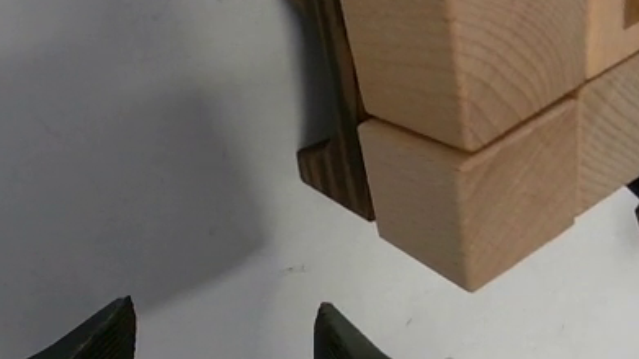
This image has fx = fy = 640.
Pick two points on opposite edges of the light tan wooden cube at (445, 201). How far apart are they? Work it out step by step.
True span ≈ 4.0 cm
Endpoints: (375, 209), (575, 189)
Apparent span = √((575 − 375)² + (209 − 189)²) = 201 px
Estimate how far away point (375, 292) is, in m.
0.201
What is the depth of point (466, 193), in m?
0.113
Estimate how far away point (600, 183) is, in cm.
13.2
